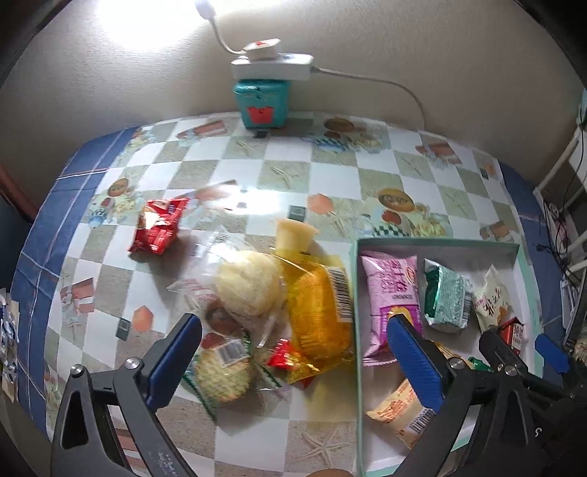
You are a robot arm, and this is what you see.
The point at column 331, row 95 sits 32.8 cm from the camera.
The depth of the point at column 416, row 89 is 28.0 cm.
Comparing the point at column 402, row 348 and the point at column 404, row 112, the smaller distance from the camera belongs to the point at column 402, row 348.
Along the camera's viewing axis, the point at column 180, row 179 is 28.6 cm out.
